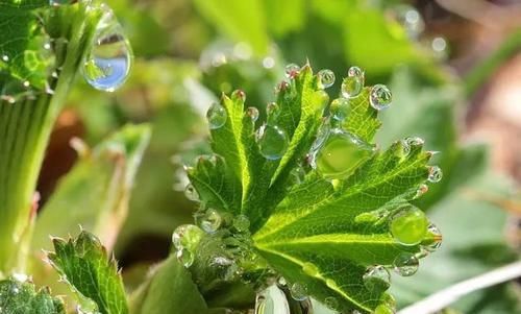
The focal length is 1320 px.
**Question:** Ignore everything else; how wide is the small green leaflet @ (316, 204)?
**Answer:** 0.015 m

**Question:** Give me the range from the camera to the small green leaflet @ (316, 204).
**Answer:** 0.077 m

